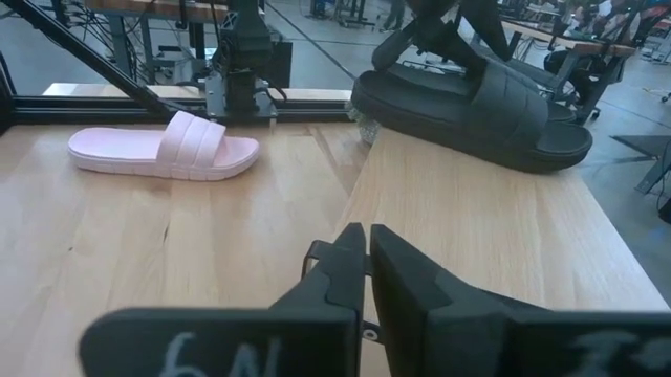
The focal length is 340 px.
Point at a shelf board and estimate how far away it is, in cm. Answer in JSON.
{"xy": [472, 221], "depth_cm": 24.2}
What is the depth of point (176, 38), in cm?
324.9
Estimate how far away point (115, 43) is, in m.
1.689
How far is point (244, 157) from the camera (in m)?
0.500
